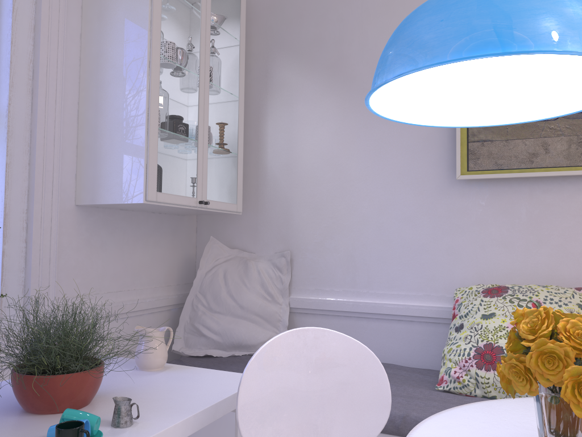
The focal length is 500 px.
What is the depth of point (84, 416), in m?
1.11
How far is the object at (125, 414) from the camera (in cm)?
126.2
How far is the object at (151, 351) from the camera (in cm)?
183.1
